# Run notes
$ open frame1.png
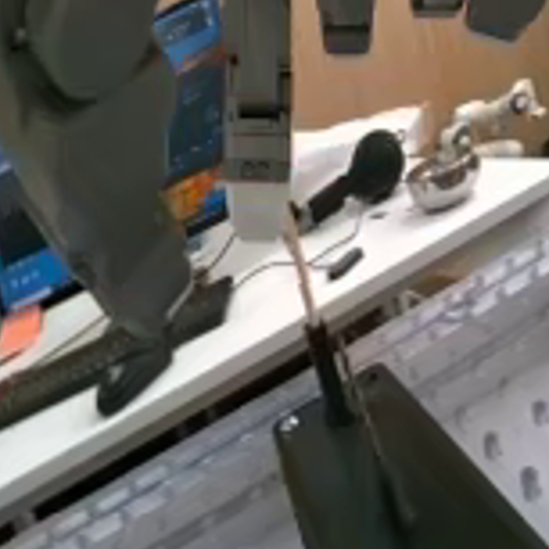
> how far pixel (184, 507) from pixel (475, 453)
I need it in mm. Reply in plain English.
~149 millimetres
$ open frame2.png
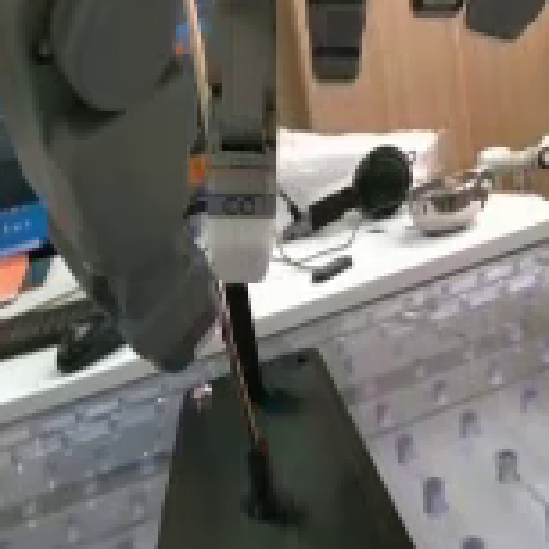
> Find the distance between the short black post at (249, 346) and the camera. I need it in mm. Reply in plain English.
Depth: 219 millimetres.
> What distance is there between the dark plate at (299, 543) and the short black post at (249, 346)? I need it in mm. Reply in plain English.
About 91 millimetres apart.
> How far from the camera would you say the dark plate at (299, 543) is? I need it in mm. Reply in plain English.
Looks like 135 millimetres.
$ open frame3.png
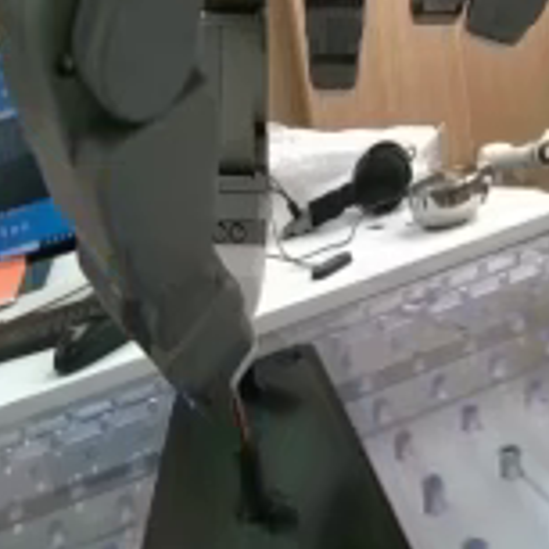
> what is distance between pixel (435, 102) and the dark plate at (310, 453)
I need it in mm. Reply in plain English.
I get 2553 millimetres.
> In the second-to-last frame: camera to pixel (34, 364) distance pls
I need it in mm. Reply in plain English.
That's 675 millimetres.
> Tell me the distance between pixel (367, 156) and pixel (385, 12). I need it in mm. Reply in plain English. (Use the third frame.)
1750 millimetres
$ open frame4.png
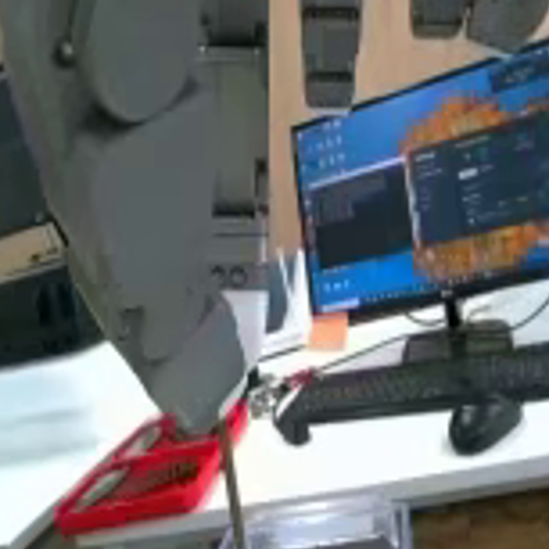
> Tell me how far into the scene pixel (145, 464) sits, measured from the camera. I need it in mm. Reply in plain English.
The depth is 769 millimetres.
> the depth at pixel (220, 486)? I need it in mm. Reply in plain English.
Estimated at 685 millimetres.
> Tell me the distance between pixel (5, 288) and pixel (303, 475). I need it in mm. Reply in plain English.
Around 750 millimetres, point to point.
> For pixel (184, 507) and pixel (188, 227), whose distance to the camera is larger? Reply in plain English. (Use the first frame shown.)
Pixel (188, 227) is further.
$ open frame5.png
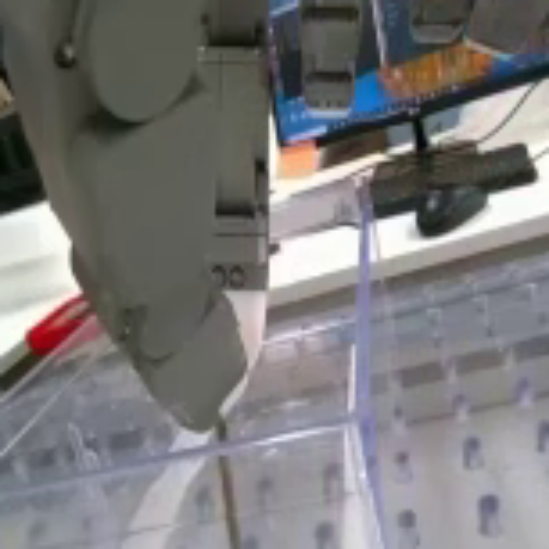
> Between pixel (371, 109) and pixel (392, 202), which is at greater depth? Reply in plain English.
pixel (371, 109)
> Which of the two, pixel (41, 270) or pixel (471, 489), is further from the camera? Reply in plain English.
Pixel (41, 270), by depth.
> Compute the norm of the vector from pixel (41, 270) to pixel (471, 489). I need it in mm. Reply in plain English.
946 millimetres
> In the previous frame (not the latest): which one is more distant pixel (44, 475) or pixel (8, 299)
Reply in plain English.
The farther one is pixel (8, 299).
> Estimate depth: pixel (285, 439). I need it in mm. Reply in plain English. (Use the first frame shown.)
Approximately 260 millimetres.
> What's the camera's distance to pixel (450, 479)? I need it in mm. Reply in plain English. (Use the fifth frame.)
That's 160 millimetres.
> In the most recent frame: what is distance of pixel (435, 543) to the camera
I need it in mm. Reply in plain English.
141 millimetres or so.
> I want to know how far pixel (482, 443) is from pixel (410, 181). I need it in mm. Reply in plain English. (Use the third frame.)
Approximately 766 millimetres.
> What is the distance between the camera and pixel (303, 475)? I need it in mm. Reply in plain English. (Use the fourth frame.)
It's roughly 647 millimetres from the lens.
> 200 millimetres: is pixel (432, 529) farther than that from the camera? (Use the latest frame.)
Nope
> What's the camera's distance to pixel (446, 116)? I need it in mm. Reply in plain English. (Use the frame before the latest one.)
I'd say 904 millimetres.
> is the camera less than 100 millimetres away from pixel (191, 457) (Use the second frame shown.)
Nope
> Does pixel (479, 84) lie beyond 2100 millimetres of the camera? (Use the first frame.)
Yep
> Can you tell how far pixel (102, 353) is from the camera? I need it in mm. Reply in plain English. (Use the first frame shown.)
Approximately 805 millimetres.
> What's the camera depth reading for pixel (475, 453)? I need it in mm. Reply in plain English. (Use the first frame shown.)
Around 205 millimetres.
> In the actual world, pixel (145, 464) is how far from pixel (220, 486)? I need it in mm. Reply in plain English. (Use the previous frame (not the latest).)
My estimate is 148 millimetres.
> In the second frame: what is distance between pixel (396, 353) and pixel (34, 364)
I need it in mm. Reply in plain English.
It's about 576 millimetres.
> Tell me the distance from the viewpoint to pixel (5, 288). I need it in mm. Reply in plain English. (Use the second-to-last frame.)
That's 1063 millimetres.
